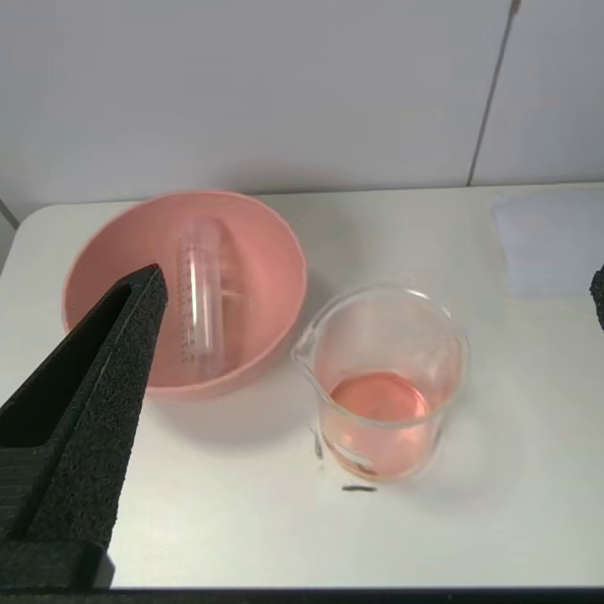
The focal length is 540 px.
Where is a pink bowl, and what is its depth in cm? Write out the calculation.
Pixel: (126, 244)
Edges: (105, 225), (279, 344)
Span in the image = sqrt((279 - 105)**2 + (344 - 225)**2) = 211 px
True span ~ 14.0 cm
Distance from the camera = focal length * true span / span in the image = 540 * 14.0 / 211 = 35.8 cm
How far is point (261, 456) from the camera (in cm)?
35.3
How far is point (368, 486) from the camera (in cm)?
34.1
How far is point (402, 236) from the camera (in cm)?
44.5
